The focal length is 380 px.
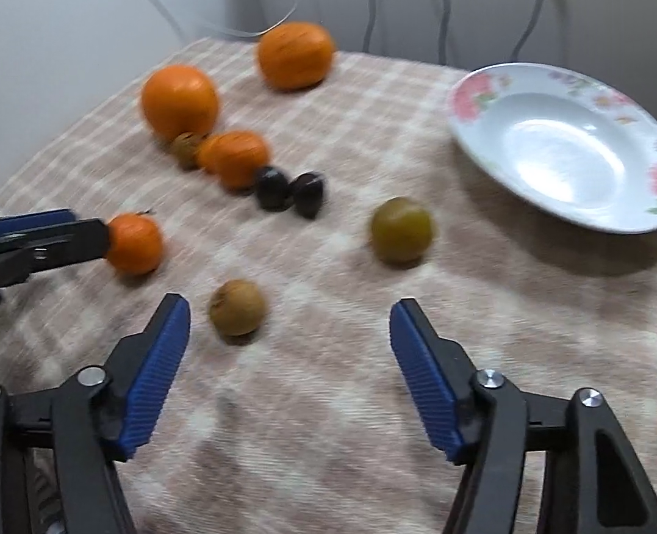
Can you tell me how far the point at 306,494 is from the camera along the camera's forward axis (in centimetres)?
12.6

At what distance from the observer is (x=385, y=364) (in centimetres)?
15.7

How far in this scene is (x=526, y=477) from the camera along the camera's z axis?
0.390 feet

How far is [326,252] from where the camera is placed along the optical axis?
0.197 meters

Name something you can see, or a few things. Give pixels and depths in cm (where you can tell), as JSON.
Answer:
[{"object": "white floral plate", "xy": [650, 162]}, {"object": "small brownish fruit", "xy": [237, 309], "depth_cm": 15.7}, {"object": "yellow-green fruit", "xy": [401, 228], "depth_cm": 17.5}]

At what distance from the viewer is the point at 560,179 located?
0.205 metres

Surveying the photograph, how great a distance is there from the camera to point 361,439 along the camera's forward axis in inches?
5.44

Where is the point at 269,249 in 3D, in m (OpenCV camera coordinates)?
(-0.031, -0.009, 0.201)

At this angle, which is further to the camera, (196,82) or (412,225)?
(196,82)

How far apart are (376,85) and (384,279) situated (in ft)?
0.659

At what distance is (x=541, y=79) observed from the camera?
23.8cm

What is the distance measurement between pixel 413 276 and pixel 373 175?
0.262 ft

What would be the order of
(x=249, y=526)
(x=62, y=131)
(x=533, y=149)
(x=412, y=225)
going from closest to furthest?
(x=249, y=526), (x=412, y=225), (x=533, y=149), (x=62, y=131)

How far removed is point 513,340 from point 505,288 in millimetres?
30

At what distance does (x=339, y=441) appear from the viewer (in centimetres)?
13.8

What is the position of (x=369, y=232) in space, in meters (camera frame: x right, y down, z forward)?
(0.021, -0.017, 0.187)

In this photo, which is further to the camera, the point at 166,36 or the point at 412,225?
the point at 166,36

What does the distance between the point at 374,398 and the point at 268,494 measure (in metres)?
0.058
